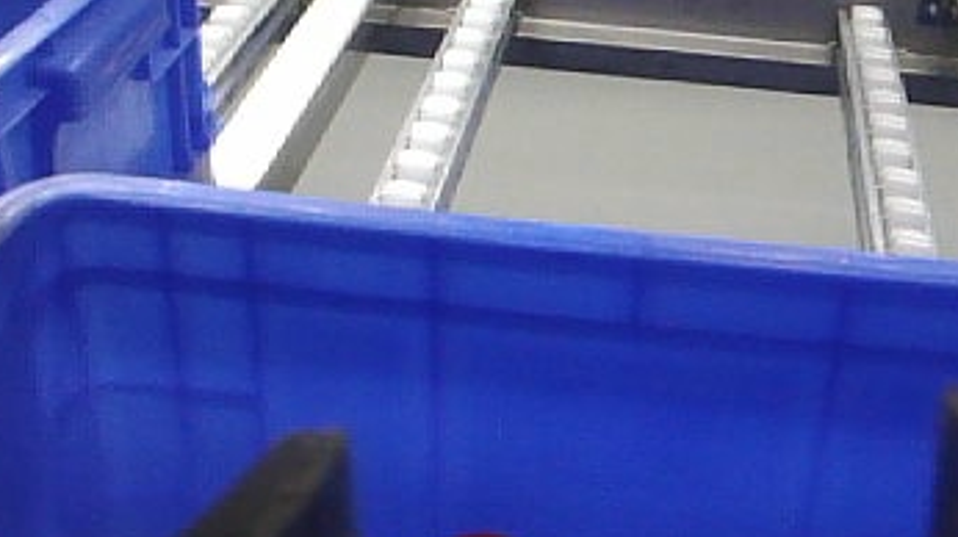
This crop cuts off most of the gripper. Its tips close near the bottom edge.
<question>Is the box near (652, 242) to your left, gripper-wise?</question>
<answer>nope</answer>
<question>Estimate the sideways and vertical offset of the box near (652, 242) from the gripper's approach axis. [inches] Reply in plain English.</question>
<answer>The sideways and vertical offset from the gripper's axis to the box near (652, 242) is 0.4 in to the right and 4.6 in down.</answer>
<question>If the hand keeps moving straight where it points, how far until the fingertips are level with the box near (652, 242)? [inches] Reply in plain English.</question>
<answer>For the fingertips to be even with the box near (652, 242), the arm must advance 12.1 in.</answer>
